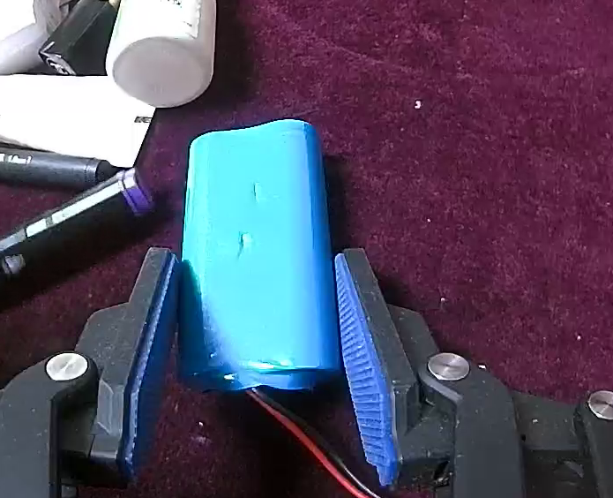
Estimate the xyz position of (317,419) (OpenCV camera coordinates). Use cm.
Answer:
(0.3, 3.9, 12.1)

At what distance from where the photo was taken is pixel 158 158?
16.2cm

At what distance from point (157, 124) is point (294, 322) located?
0.303 ft

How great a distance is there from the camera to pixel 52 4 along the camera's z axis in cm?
18.6

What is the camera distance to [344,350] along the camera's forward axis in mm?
105

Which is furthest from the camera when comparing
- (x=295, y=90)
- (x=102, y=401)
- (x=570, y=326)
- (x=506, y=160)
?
(x=295, y=90)

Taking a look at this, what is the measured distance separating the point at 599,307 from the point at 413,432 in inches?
2.62

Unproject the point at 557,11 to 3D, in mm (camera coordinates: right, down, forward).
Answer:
(83, -71, 150)

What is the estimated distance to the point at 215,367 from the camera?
107 mm

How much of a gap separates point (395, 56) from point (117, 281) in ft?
0.348

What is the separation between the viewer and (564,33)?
0.481 ft

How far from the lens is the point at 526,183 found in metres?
0.132

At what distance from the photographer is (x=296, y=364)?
10.5 cm

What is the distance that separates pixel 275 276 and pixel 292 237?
10 millimetres

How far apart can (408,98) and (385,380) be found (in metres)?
0.095

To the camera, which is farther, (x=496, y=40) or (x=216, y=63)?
(x=216, y=63)

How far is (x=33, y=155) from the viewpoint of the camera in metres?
0.162

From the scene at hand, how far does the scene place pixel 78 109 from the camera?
6.67 inches

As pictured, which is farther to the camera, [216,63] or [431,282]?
[216,63]

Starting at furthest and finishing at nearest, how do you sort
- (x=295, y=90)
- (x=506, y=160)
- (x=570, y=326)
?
(x=295, y=90) > (x=506, y=160) > (x=570, y=326)

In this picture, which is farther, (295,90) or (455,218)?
(295,90)

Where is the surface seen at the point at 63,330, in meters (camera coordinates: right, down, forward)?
(-0.068, 0.026, 0.144)

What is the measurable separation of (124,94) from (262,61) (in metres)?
0.048
